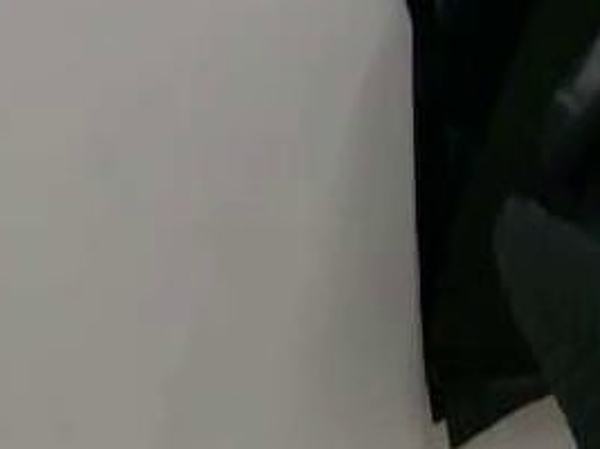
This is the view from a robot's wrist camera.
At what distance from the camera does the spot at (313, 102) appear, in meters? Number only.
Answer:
0.506
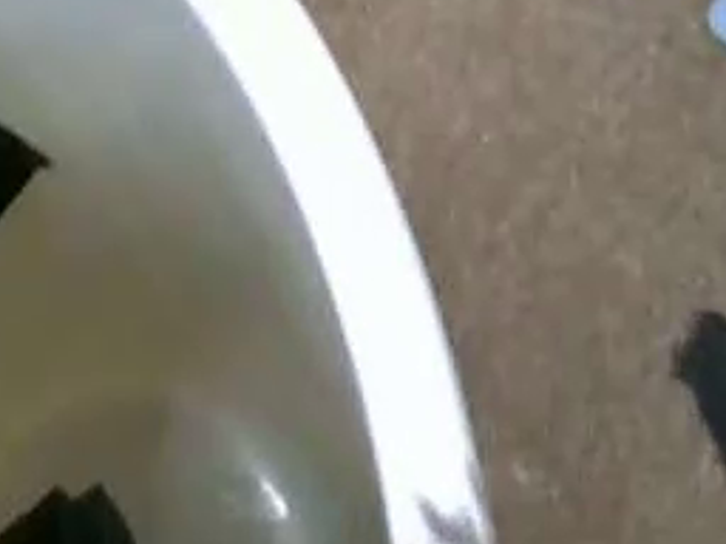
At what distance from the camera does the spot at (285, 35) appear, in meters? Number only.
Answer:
0.114
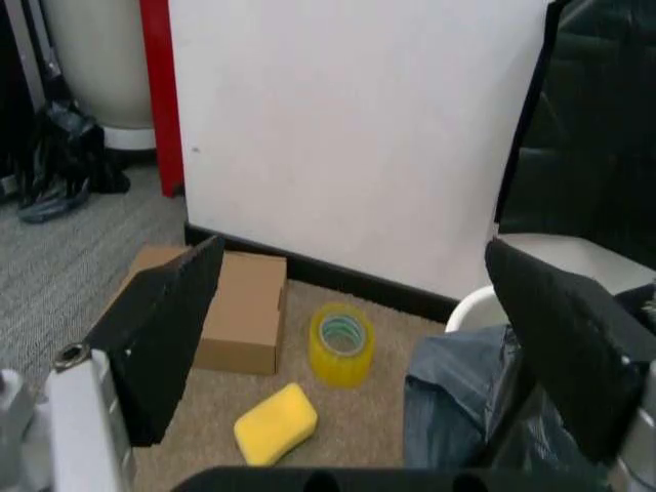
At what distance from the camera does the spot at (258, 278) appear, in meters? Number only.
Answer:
0.648
